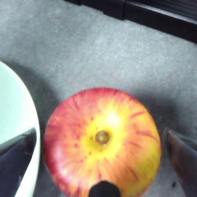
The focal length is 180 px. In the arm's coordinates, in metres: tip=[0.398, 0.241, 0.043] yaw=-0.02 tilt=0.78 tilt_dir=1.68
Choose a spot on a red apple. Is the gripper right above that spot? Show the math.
Red apple: pixel (131, 122)
Where the gripper would land: (101, 133)
Gap right in the image ≈ 0.021 m
Gap up in the image ≈ -0.003 m
Image right, in the arm's axes = (cos(yaw), sin(yaw)) = (cos(-0.02), sin(-0.02)) = (1.000, -0.020)
Image up, in the arm's axes = (-sin(yaw), cos(yaw)) = (0.020, 1.000)
Move = gap right * image right + gap up * image up = 0.021 * (1.000, -0.020) + (-0.003) * (0.020, 1.000) = (0.021, -0.003) m
New position = tip + move = (0.398, 0.241) + (0.021, -0.003) = (0.419, 0.238) m
Length of the move = sqrt(0.021^2 + (-0.003)^2) = 0.021 m
Lined up (within 0.02 m)? 0.021 >= 0.02, so no
